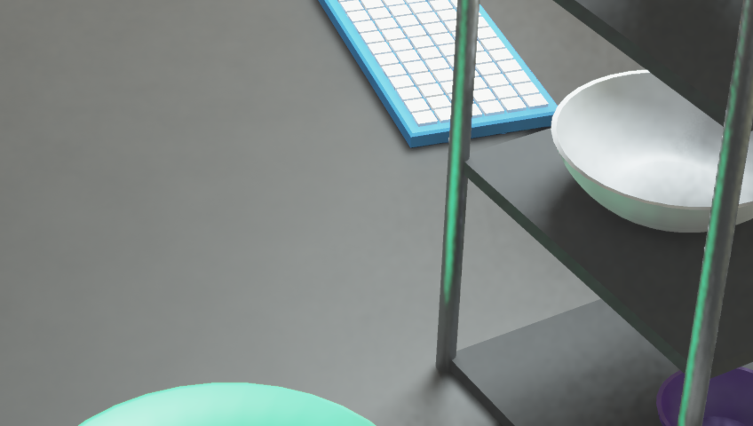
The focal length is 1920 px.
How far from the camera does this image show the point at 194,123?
1.542 metres

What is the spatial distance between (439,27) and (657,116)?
0.463 m

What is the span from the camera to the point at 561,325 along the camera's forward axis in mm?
1325

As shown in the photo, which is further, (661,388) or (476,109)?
(476,109)

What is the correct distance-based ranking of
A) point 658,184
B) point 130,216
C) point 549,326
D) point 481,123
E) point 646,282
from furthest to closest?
point 481,123 > point 130,216 > point 549,326 > point 658,184 > point 646,282

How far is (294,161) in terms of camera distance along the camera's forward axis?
59.10 inches

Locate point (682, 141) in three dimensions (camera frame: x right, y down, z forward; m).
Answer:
(0.192, -0.045, 1.207)

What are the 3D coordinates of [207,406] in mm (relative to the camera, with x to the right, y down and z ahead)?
(-109, 125, 1234)

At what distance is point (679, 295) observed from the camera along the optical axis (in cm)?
109.2

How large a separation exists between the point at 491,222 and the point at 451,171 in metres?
0.242

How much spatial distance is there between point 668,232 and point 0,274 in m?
0.498

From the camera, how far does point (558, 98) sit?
1589mm

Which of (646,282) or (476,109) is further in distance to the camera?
(476,109)

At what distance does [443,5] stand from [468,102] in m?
0.518

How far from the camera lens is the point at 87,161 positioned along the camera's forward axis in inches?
58.74

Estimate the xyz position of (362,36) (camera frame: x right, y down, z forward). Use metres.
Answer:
(-0.012, -0.150, 1.630)

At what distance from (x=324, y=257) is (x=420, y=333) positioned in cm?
10.9

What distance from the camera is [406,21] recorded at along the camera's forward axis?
1.654 metres

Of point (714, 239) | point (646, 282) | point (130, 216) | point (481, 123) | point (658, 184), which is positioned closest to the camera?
point (714, 239)

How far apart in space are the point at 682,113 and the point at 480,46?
0.431m

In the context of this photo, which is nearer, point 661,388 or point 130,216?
point 661,388

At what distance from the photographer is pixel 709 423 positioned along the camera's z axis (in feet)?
4.062

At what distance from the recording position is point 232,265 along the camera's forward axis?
1.386 m
